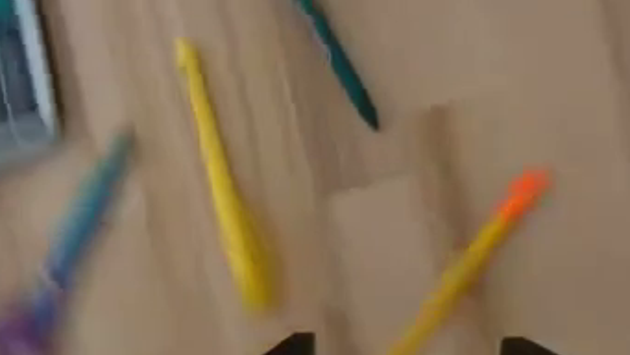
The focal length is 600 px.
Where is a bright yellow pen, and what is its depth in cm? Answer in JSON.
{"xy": [222, 176], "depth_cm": 28.6}
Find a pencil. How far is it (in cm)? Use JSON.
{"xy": [420, 318], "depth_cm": 27.0}
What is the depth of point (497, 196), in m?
0.258
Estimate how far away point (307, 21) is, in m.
0.278
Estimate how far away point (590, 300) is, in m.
0.250
